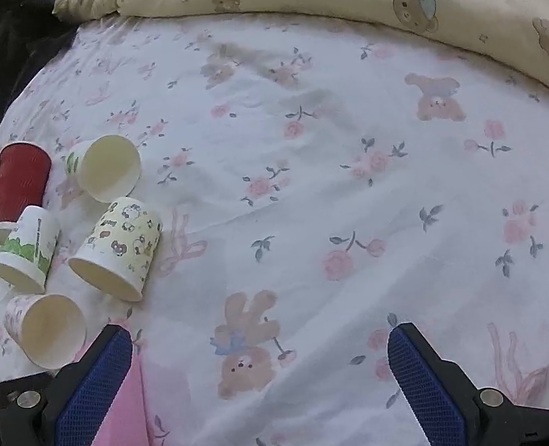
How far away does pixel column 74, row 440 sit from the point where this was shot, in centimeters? 6.3 centimeters
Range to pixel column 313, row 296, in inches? 9.2 inches
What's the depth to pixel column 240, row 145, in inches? 12.9 inches
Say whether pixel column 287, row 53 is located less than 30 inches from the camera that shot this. yes
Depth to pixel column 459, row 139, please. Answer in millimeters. 245 millimeters
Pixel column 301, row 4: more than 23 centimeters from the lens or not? yes
